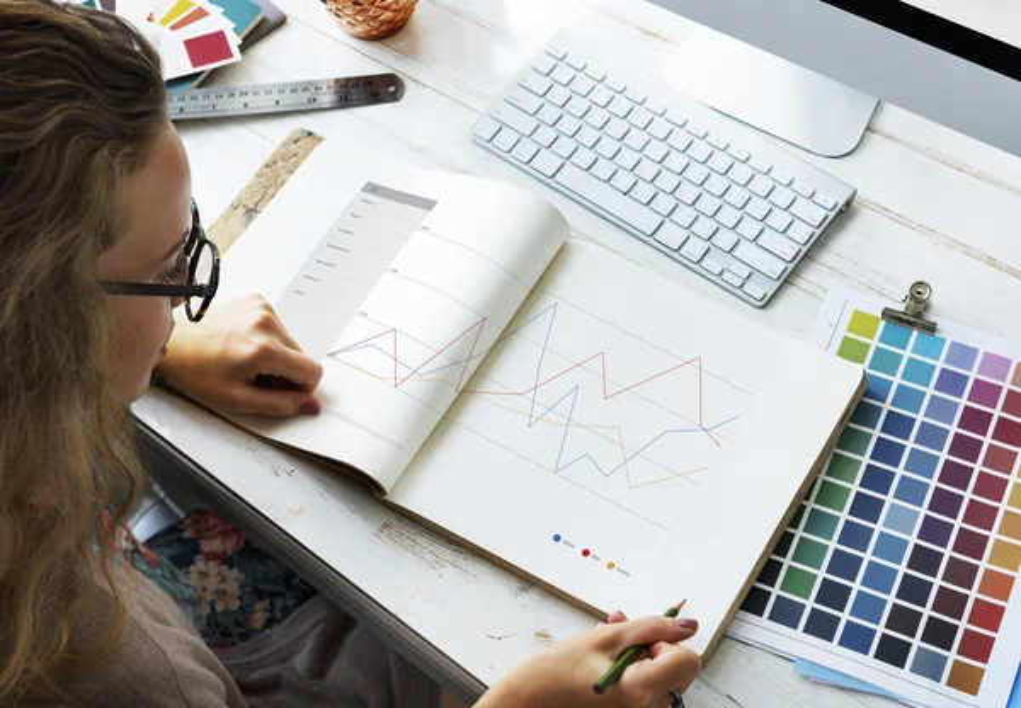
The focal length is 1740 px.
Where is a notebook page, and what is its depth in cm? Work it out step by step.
Pixel: (388, 295)
Edge pixels: (307, 451), (450, 176)
Apparent size = √((450 − 307)² + (451 − 176)²) = 310 px
Real size ≈ 22.6 cm
Distance from the camera = focal length × real size ÷ apparent size = 1740 × 22.6 ÷ 310 = 126.9 cm
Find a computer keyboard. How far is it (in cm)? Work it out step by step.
Pixel: (664, 169)
Edge pixels: (504, 91), (814, 240)
Apparent size = √((814 − 504)² + (240 − 91)²) = 344 px
Real size ≈ 26.4 cm
Distance from the camera = focal length × real size ÷ apparent size = 1740 × 26.4 ÷ 344 = 133.5 cm
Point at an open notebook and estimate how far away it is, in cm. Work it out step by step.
Pixel: (540, 385)
Edge pixels: (249, 232), (785, 518)
Apparent size = √((785 − 249)² + (518 − 232)²) = 608 px
Real size ≈ 42.6 cm
Distance from the camera = focal length × real size ÷ apparent size = 1740 × 42.6 ÷ 608 = 121.9 cm
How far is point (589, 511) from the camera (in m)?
1.169
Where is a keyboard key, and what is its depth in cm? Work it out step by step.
Pixel: (608, 199)
Edge pixels: (560, 171), (657, 227)
Apparent size = √((657 − 560)² + (227 − 171)²) = 112 px
Real size ≈ 8.5 cm
Distance from the camera = focal length × real size ÷ apparent size = 1740 × 8.5 ÷ 112 = 132.1 cm
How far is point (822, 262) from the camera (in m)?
1.294
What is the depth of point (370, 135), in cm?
138.9
